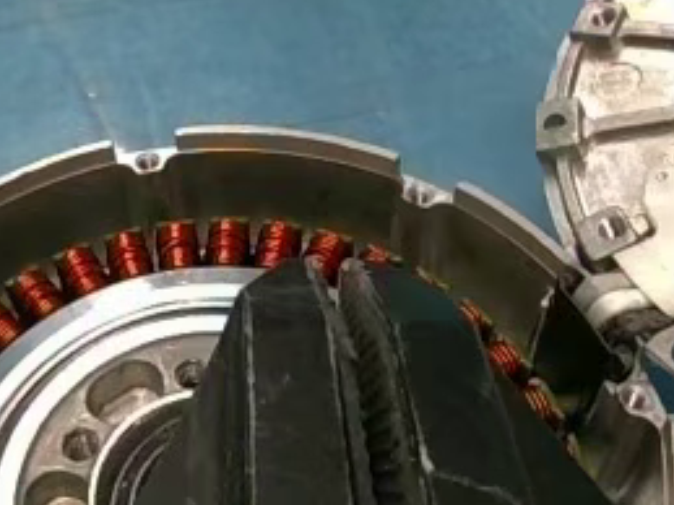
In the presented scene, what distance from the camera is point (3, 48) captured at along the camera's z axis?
189 millimetres

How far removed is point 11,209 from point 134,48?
75mm

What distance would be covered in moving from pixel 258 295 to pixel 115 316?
0.039 m

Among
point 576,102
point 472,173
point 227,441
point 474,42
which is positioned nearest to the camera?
point 227,441

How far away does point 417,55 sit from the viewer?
0.190 meters

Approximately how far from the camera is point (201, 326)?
11.6 cm

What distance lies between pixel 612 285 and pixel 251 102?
8.5cm

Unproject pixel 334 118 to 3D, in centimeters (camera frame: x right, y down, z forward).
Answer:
(-0.1, -2.3, 17.8)

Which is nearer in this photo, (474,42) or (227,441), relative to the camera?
(227,441)

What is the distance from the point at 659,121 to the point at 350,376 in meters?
0.065

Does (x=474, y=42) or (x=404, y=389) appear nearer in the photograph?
(x=404, y=389)

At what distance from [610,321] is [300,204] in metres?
0.040

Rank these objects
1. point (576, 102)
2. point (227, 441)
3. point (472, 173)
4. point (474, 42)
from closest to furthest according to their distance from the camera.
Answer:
point (227, 441) < point (576, 102) < point (472, 173) < point (474, 42)

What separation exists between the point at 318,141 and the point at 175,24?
0.079m

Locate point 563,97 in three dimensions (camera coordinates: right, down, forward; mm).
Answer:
(28, -20, 132)

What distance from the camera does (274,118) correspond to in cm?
17.8

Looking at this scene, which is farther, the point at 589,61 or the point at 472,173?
the point at 472,173

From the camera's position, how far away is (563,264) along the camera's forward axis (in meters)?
0.117

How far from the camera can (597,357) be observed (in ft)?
0.376

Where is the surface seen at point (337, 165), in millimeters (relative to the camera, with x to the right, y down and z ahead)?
(0, -11, 128)

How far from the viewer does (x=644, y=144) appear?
0.413ft

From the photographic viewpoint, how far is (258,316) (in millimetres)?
81

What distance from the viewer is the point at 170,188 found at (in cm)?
13.0
